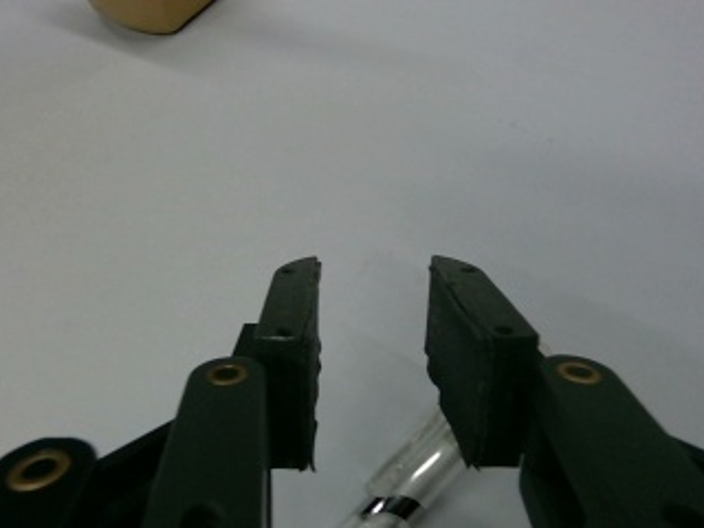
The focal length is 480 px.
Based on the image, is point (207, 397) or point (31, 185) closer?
point (207, 397)

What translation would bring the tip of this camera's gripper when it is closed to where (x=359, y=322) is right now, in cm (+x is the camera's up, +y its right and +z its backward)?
(-1.0, -0.2, -3.8)

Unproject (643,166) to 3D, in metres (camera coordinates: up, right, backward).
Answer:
(0.034, 0.100, -0.167)

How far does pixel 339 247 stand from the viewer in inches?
6.54

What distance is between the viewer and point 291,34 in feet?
0.762

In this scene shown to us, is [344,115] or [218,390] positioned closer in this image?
[218,390]

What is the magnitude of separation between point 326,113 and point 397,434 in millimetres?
132

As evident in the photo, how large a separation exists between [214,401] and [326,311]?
0.300ft

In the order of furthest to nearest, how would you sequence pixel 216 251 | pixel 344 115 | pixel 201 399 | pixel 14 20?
pixel 14 20
pixel 344 115
pixel 216 251
pixel 201 399

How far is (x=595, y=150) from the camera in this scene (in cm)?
17.3

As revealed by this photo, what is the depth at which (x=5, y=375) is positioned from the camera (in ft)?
0.515

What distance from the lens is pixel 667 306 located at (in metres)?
0.141

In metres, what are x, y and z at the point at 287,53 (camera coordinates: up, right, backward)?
(0.100, -0.031, -0.225)

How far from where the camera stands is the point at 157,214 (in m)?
0.185

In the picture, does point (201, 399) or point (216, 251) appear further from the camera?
point (216, 251)

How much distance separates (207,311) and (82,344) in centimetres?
4.5

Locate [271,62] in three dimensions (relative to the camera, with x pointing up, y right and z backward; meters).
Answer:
(0.095, -0.038, -0.223)

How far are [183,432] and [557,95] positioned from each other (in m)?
0.186

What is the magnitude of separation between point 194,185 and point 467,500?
0.482 feet

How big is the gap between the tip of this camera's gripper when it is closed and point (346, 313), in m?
0.042

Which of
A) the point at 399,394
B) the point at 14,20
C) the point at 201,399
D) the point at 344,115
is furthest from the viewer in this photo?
the point at 14,20

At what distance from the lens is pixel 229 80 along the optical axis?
0.724 feet

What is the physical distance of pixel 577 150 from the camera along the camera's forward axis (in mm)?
174

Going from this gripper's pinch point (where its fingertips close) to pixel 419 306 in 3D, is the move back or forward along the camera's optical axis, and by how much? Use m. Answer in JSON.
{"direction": "forward", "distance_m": 0.039}

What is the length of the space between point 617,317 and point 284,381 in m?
0.111

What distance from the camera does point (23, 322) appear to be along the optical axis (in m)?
0.167

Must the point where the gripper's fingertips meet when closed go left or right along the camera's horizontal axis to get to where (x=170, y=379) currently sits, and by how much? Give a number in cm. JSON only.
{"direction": "left", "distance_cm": 6.2}
